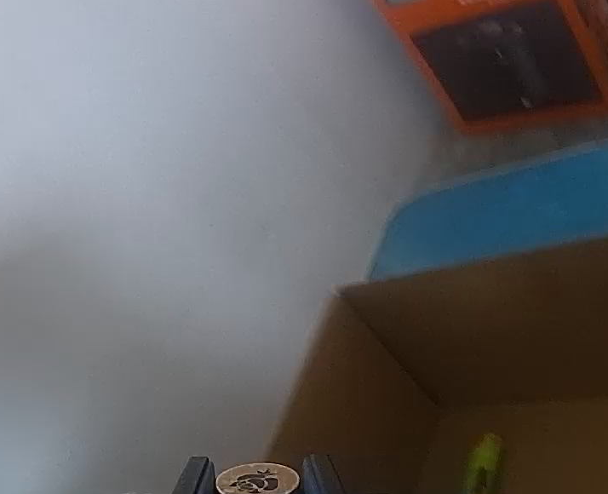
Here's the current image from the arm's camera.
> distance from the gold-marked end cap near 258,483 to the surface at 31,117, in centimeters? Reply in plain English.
About 81.4 cm, straight-line.
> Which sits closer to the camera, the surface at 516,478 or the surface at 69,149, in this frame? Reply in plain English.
The surface at 516,478.
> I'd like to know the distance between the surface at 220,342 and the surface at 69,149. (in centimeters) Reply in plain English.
The distance is about 38.0 cm.
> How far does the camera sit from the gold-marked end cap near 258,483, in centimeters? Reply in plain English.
Its depth is about 11.7 cm.
